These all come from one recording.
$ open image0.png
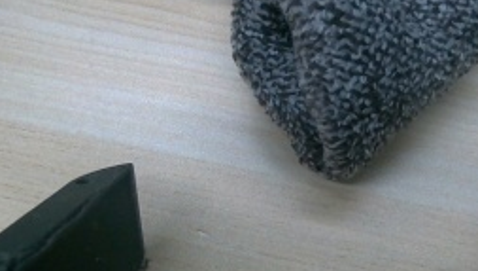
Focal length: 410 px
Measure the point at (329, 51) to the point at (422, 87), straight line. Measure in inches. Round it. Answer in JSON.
{"result_in": 1}
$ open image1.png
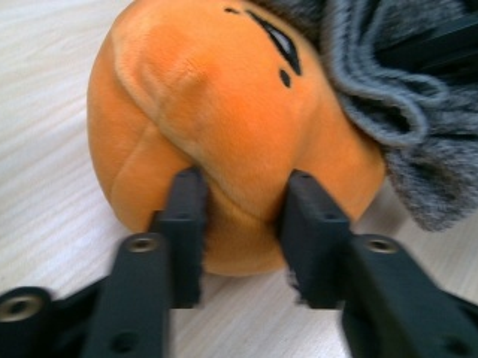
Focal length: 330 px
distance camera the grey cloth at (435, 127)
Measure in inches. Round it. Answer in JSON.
{"result_in": 5}
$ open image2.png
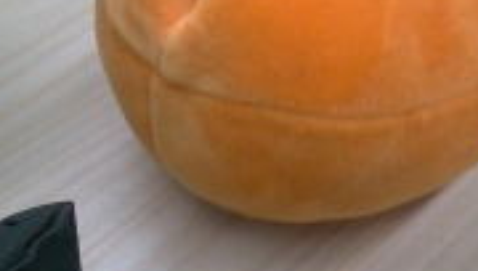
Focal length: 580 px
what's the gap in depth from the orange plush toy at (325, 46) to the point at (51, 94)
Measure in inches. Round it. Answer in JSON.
{"result_in": 4}
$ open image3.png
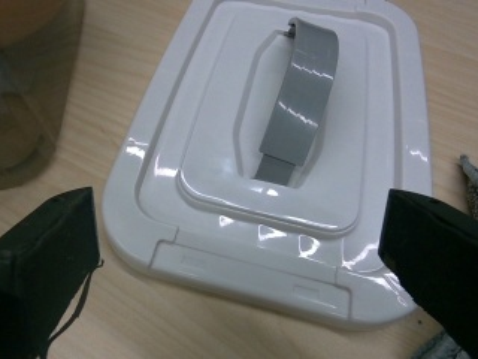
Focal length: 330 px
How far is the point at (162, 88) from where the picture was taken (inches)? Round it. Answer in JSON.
{"result_in": 8}
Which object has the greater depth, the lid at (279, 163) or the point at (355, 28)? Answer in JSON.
{"result": "point at (355, 28)"}
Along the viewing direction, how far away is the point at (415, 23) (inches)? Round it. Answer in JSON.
{"result_in": 11}
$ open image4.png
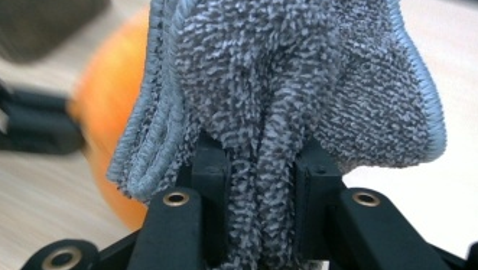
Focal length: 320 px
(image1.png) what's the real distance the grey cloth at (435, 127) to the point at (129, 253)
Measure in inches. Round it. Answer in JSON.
{"result_in": 5}
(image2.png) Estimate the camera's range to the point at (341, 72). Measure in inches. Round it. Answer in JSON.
{"result_in": 5}
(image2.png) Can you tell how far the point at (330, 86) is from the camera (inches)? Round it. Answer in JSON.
{"result_in": 5}
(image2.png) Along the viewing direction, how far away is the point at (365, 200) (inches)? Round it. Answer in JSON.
{"result_in": 6}
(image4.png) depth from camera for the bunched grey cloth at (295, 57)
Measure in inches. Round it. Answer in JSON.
{"result_in": 3}
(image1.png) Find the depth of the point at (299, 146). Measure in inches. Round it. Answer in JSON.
{"result_in": 4}
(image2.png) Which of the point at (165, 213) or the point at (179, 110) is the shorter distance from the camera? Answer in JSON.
{"result": "point at (179, 110)"}
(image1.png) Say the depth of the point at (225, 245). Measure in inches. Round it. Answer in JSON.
{"result_in": 4}
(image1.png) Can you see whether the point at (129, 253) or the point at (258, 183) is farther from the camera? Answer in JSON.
{"result": "point at (258, 183)"}
